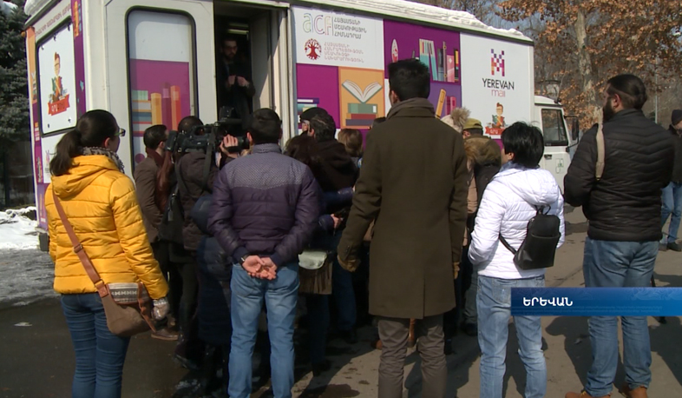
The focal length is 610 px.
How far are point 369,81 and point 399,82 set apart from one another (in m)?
3.63

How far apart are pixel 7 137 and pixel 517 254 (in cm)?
1411

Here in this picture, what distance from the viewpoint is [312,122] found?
4480 millimetres

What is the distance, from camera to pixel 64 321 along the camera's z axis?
228 inches

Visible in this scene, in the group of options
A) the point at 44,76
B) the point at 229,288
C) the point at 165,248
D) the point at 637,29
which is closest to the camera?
the point at 229,288

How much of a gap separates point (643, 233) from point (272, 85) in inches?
154

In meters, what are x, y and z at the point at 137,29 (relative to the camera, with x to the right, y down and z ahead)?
(-1.76, -1.46, 5.25)

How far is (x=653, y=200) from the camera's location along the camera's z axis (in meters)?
3.57

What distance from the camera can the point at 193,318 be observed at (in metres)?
4.43

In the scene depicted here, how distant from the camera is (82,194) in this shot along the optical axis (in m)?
2.96

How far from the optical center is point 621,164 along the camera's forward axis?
345cm

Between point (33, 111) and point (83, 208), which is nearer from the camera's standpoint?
point (83, 208)

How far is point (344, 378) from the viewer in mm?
4363

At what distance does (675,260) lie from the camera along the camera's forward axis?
7.96 m

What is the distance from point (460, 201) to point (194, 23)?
342 centimetres

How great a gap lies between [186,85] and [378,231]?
3.07 metres

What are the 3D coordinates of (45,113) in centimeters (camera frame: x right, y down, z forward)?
(-320, -93, 660)

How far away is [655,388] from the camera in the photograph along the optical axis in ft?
13.4

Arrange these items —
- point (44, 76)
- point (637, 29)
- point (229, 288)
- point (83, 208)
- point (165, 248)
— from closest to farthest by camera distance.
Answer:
point (83, 208) → point (229, 288) → point (165, 248) → point (44, 76) → point (637, 29)

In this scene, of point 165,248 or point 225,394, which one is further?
point 165,248

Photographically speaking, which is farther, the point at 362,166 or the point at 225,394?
the point at 225,394

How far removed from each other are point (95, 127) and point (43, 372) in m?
2.44

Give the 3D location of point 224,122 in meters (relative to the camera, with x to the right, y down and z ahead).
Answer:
(-0.83, -0.54, 4.33)
